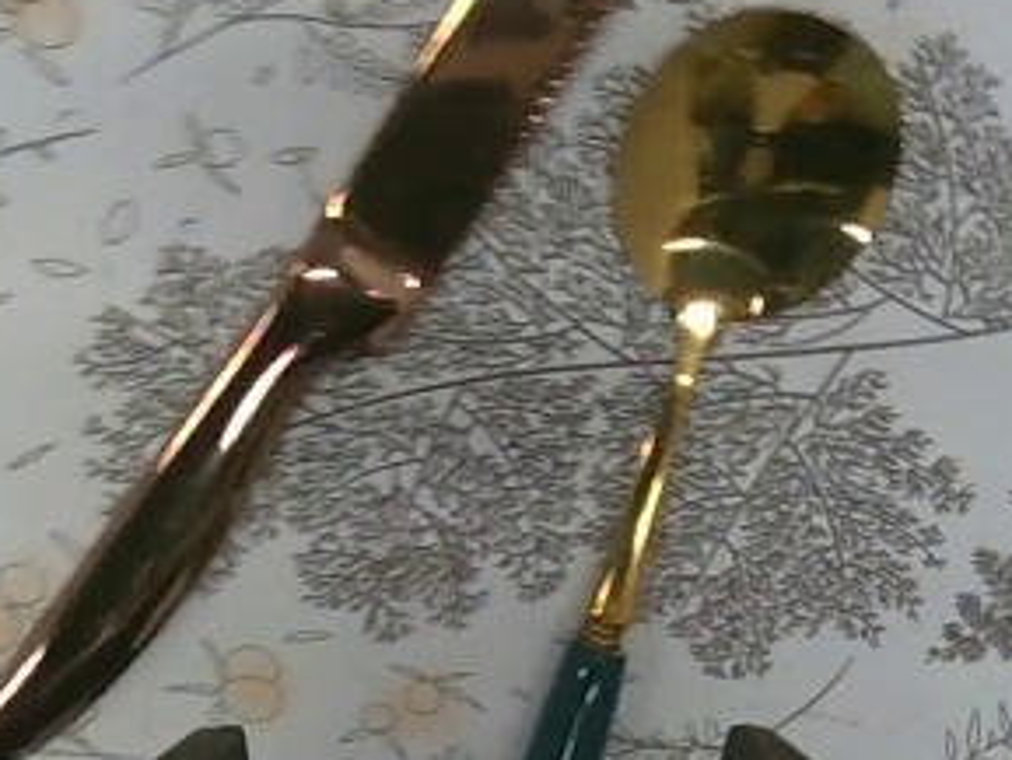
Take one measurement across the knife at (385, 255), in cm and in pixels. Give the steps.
True size ≈ 1.9 cm
Edge pixels: (325, 215), (429, 285)
Size in pixels = √((429 - 325)² + (285 - 215)²) = 125 px
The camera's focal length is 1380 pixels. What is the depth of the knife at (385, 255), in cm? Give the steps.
Depth = focal length · true size / size in pixels = 1380 · 1.9 / 125 = 21.0 cm
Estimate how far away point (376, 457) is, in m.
0.225
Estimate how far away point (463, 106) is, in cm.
20.1
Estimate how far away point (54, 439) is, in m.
0.225
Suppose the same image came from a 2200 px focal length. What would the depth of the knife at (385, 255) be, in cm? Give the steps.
Depth = focal length · true size / size in pixels = 2200 · 1.9 / 125 = 33.4 cm
